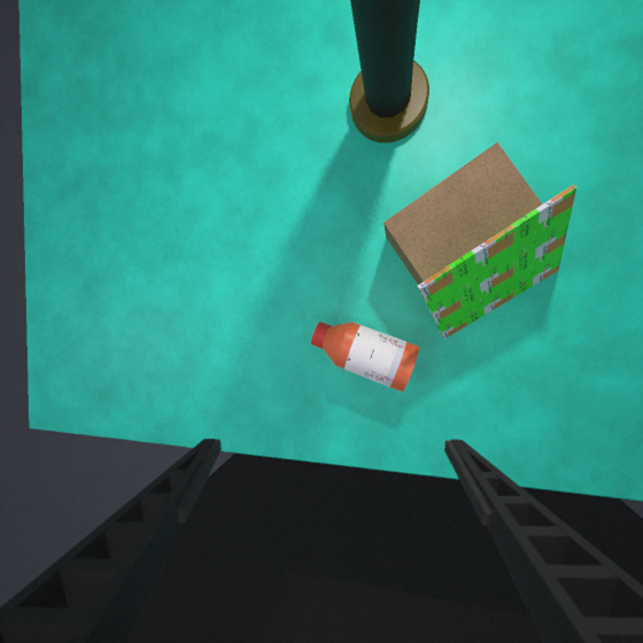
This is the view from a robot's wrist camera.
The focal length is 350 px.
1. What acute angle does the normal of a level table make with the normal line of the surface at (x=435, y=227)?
0°
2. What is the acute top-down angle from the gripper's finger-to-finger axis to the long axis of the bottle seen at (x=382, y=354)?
20°
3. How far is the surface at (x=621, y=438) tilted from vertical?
90°
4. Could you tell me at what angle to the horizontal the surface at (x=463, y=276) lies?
61°
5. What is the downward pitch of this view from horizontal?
78°
